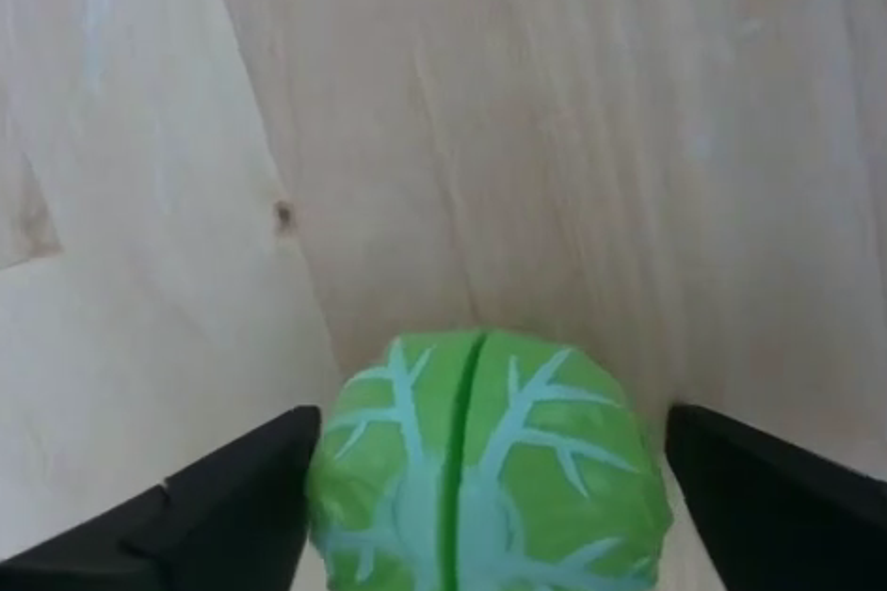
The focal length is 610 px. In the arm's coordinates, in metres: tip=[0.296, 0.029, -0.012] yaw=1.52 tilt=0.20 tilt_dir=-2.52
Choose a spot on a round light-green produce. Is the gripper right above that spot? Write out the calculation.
Round light-green produce: at (492, 495)
Going straight down, the gripper lands at: (505, 438)
Offset right in the picture ≈ 0.001 m
Offset up in the picture ≈ 0.006 m (measured in the arm's xy plane; from this camera angle, the point appears below the landing spot)
Picture right, in the arm's axes = (cos(yaw), sin(yaw)) = (cos(1.52), sin(1.52)) = (0.051, 0.999)
Picture up, in the arm's axes = (-sin(yaw), cos(yaw)) = (-0.999, 0.051)
Move = offset right × picture right + offset up × picture up = 0.001 × (0.051, 0.999) + 0.006 × (-0.999, 0.051) = (-0.006, 0.001) m
Goal = tip + move = (0.296, 0.029) + (-0.006, 0.001) = (0.290, 0.030) m
Distance to move = √((-0.006)² + 0.001²) = 0.006 m
Lined up (within 0.02 m)? 0.006 < 0.02, so yes
